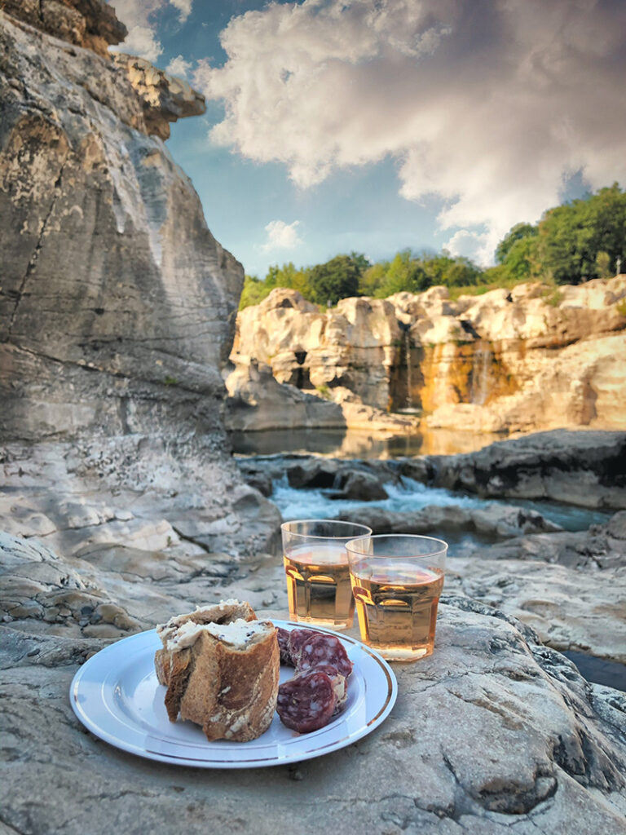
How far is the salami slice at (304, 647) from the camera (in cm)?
44.5
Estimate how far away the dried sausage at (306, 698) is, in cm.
37.5
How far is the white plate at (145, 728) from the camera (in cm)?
36.0
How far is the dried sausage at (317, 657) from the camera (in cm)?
42.2
